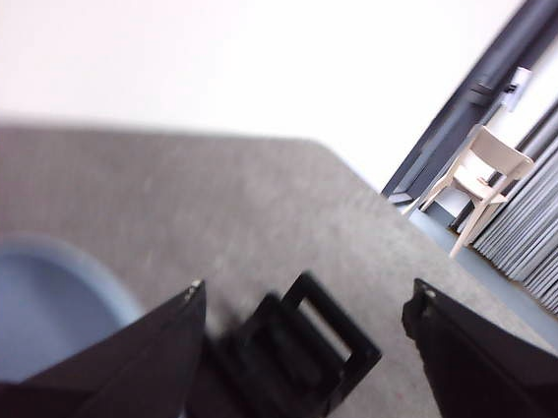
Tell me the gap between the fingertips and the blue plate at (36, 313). approximately 16.7 cm
